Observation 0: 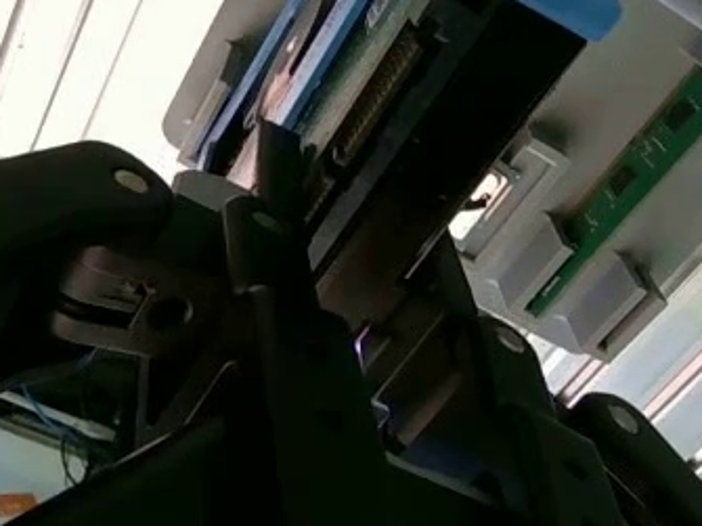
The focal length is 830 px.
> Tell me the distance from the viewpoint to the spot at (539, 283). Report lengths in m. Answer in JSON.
{"result_m": 0.317}
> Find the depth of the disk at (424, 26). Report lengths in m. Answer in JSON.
{"result_m": 0.126}
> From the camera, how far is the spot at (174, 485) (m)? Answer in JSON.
{"result_m": 0.076}
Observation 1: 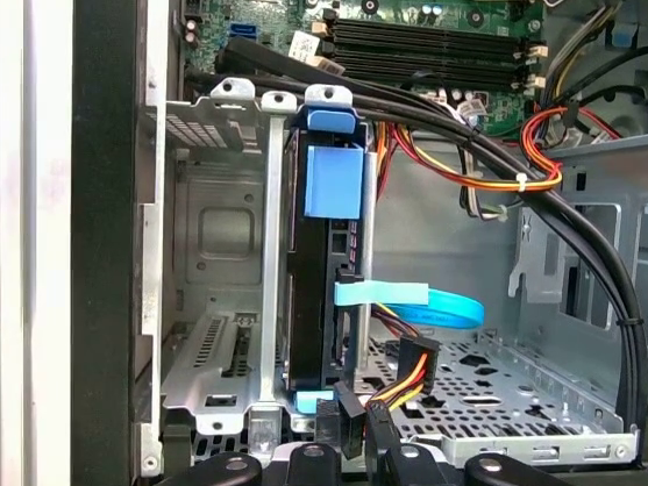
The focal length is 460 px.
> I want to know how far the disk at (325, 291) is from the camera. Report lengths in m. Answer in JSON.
{"result_m": 0.178}
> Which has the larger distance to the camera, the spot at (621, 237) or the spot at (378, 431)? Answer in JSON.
{"result": "spot at (621, 237)"}
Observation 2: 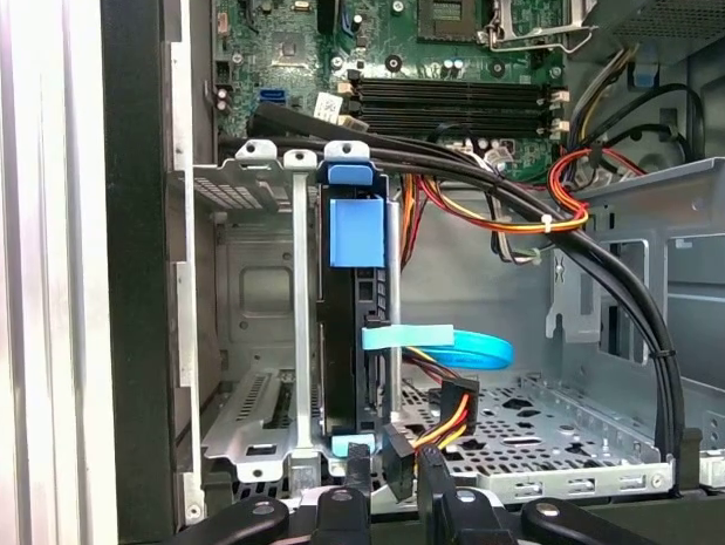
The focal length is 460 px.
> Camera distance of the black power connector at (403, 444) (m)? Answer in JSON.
{"result_m": 0.165}
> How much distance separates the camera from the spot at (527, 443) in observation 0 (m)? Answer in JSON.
{"result_m": 0.099}
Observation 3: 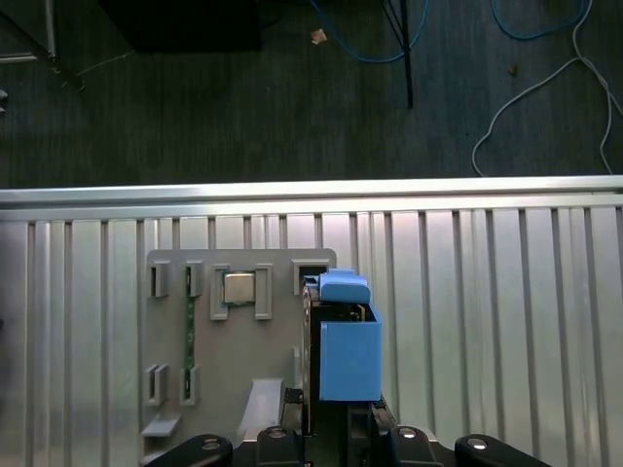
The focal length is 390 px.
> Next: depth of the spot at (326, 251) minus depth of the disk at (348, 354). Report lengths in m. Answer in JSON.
{"result_m": 0.303}
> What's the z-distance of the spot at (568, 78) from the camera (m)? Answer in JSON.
{"result_m": 1.318}
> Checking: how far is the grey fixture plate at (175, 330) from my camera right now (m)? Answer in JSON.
{"result_m": 0.409}
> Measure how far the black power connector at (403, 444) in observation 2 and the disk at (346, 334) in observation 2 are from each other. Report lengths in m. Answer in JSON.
{"result_m": 0.047}
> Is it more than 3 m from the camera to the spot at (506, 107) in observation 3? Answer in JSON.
{"result": false}
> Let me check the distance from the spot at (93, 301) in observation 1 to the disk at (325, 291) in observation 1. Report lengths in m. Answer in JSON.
{"result_m": 0.080}
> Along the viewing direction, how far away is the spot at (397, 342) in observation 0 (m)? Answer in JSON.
{"result_m": 0.139}
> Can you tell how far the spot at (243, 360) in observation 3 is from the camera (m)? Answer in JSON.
{"result_m": 0.412}
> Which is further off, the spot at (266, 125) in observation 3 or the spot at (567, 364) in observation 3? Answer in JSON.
{"result": "spot at (266, 125) in observation 3"}
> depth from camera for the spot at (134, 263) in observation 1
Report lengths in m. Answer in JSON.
{"result_m": 0.149}
